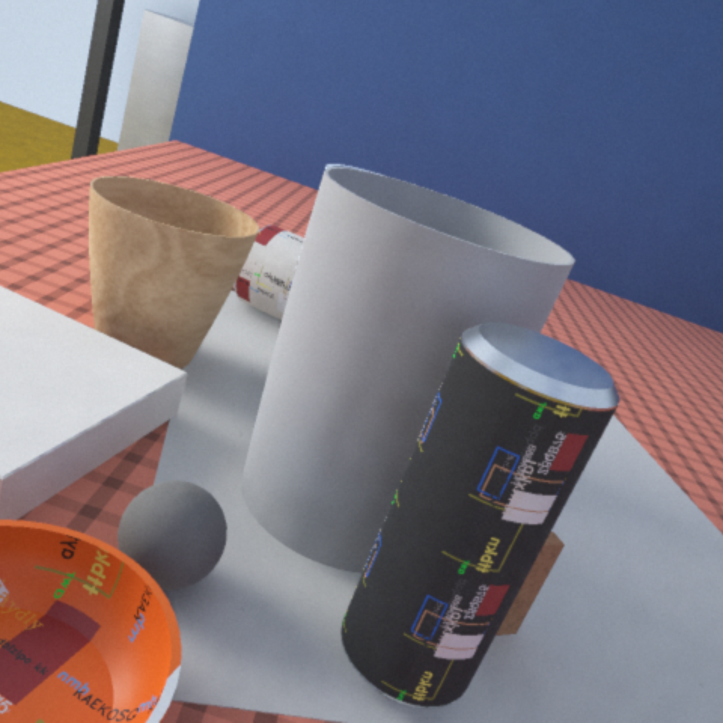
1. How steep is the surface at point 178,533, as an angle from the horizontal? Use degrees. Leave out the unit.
50
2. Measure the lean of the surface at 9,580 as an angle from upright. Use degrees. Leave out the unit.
41
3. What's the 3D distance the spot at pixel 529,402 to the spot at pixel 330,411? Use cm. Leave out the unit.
9.9
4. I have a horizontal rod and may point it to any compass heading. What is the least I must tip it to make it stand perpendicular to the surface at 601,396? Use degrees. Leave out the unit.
48
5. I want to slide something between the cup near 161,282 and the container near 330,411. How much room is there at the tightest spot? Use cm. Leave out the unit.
6.7
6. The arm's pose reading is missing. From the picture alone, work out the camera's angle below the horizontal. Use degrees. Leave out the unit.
21
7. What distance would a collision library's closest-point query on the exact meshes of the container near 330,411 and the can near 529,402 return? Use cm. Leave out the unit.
1.4
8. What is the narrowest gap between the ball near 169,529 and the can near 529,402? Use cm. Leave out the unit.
5.2
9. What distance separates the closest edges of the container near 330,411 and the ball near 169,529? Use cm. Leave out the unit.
3.6
